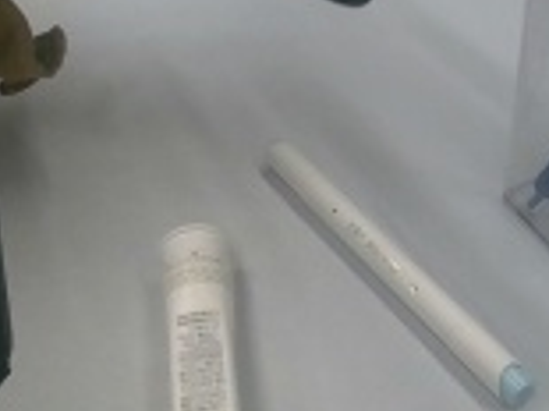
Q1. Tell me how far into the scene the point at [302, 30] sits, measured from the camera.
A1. about 41.3 cm

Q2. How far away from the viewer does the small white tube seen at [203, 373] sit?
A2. about 23.0 cm

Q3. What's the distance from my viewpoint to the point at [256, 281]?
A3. about 28.3 cm

